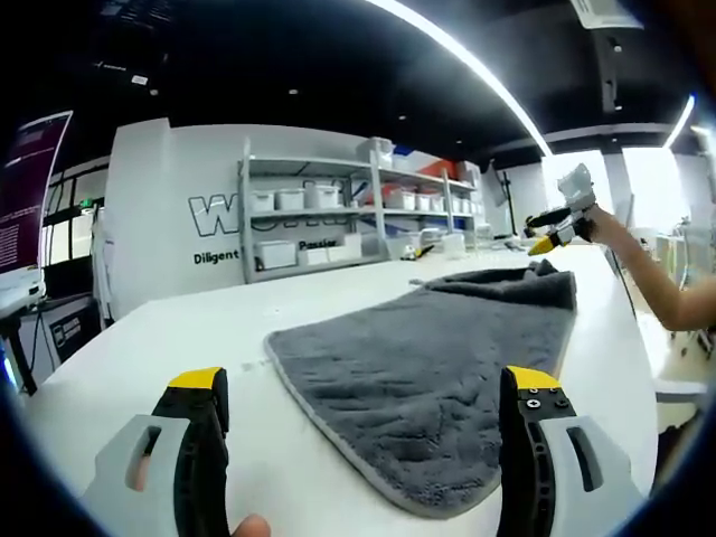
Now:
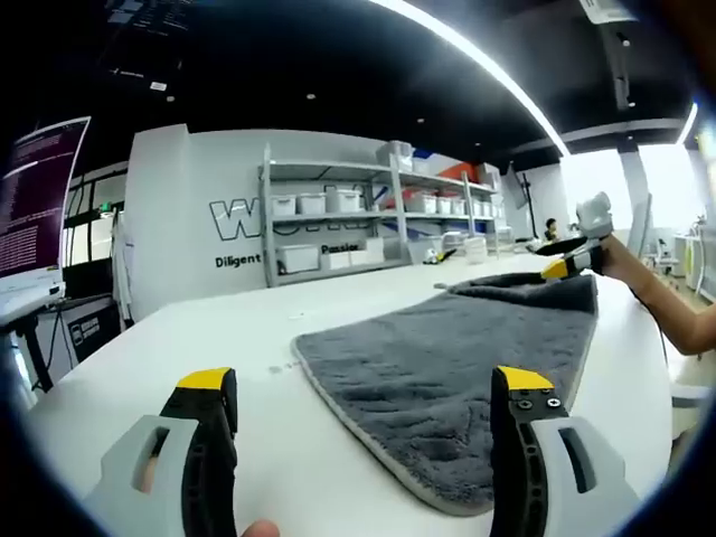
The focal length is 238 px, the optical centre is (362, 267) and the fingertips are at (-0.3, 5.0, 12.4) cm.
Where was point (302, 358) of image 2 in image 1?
[274, 355]
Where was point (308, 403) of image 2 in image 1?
[279, 401]
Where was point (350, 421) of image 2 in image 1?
[319, 419]
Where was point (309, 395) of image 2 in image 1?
[280, 393]
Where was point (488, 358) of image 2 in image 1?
[462, 355]
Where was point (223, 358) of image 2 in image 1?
[201, 357]
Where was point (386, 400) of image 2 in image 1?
[356, 398]
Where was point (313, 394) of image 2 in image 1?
[284, 392]
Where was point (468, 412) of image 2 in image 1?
[439, 410]
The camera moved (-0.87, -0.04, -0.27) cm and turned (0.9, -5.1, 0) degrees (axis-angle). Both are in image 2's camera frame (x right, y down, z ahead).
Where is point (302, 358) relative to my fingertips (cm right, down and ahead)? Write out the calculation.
Match in image 1: (274, 355)
Lens distortion: small
With the camera's turn undone = (274, 355) rotated by (-0.9, 5.1, 0) degrees = (297, 357)
Disparity in x = 297 - 302 = -5 px, too small to triangulate
Depth by eye ≈ 25.7 cm
Right of the camera ≈ -7.0 cm
Down from the camera ≈ 10.7 cm
From the fingertips = (right, down, depth) - fingertips = (-7.0, 10.7, 25.7) - (-0.3, 5.0, 12.4) = (-6.7, 5.7, 13.3) cm
Between the fingers? no
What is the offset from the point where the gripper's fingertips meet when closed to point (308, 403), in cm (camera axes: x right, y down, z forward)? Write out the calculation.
Match in image 1: (279, 401)
Lens distortion: too large to triangulate
Depth by eye ≈ 17.3 cm
Right of the camera ≈ -4.6 cm
Down from the camera ≈ 11.5 cm
From the fingertips = (right, down, depth) - fingertips = (-4.6, 11.5, 17.3) - (-0.3, 5.0, 12.4) = (-4.3, 6.5, 4.9) cm
Between the fingers? no
